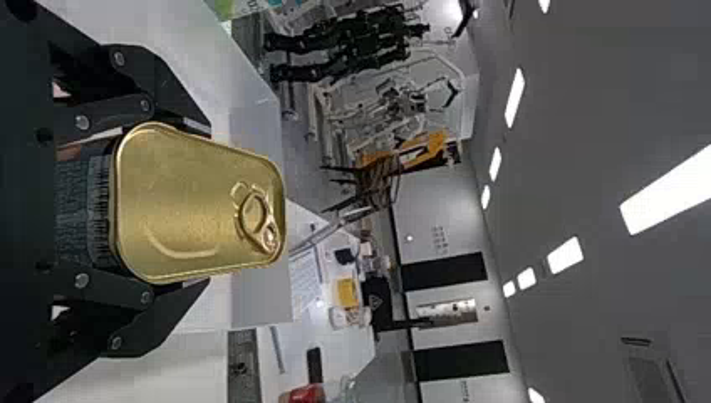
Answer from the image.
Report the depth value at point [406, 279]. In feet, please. roughly 24.9 ft
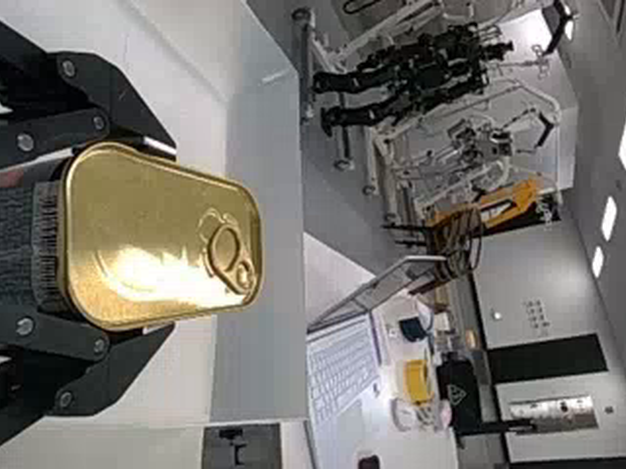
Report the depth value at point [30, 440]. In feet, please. roughly 0.7 ft
